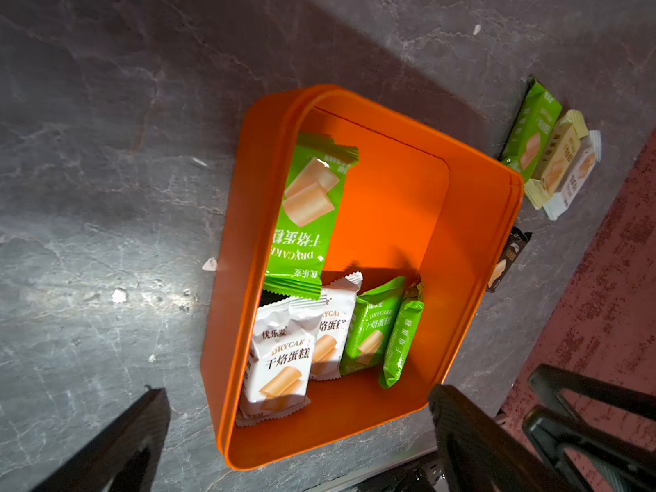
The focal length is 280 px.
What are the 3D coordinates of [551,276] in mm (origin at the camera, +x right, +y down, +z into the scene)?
(343, 44, 467)

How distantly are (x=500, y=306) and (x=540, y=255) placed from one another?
89mm

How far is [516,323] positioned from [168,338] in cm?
49.1

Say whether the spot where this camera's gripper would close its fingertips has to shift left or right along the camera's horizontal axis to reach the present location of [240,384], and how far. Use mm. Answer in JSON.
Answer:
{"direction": "left", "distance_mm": 31}

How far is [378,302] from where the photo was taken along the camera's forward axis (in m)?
0.223

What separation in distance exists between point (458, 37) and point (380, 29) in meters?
0.072

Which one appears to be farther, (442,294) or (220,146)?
(442,294)

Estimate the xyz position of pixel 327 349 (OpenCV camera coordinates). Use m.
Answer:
(-0.001, 0.073, 0.212)

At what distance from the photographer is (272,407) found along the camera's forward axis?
179 mm

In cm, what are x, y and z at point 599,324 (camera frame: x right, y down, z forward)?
(46.7, 12.7, 53.1)

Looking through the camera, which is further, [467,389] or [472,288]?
[467,389]

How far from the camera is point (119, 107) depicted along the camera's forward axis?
0.368 ft

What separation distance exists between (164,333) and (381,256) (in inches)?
6.52

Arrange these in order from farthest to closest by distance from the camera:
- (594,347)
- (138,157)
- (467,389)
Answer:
(594,347) → (467,389) → (138,157)

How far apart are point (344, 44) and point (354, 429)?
9.10 inches

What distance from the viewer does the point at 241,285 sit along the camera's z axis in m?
0.123

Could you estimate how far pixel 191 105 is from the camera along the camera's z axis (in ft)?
0.417

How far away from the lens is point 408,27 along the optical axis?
0.588ft

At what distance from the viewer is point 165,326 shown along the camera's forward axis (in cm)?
15.5

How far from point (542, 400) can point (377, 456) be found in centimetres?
24.7

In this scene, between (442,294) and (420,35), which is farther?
(442,294)

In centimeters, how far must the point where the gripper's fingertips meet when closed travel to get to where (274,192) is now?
7.1

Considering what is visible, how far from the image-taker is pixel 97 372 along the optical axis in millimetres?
143

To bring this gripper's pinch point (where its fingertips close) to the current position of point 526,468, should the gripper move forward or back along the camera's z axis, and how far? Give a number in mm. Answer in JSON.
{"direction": "back", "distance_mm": 29}

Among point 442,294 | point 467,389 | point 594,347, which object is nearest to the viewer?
point 442,294

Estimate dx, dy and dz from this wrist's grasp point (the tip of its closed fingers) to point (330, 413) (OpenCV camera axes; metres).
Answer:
(0.011, 0.064, 0.107)

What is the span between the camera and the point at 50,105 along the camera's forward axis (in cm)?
10.0
